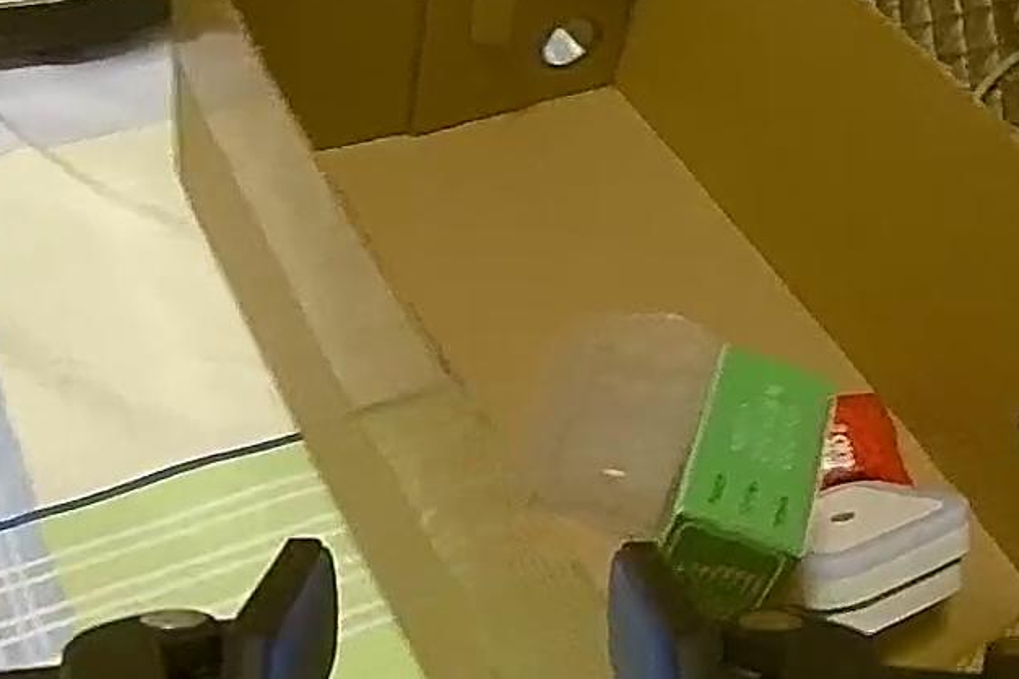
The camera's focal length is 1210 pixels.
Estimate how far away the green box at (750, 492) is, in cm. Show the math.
Real span ~ 3.1 cm
Edge pixels: (682, 467), (810, 514)
Span in the image = sqrt((810 - 682)**2 + (514 - 467)**2) = 136 px
Depth = focal length * real span / span in the image = 1210 * 3.1 / 136 = 27.6 cm
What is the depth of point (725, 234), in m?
0.50
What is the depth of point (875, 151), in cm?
41.4
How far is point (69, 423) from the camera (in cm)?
38.8
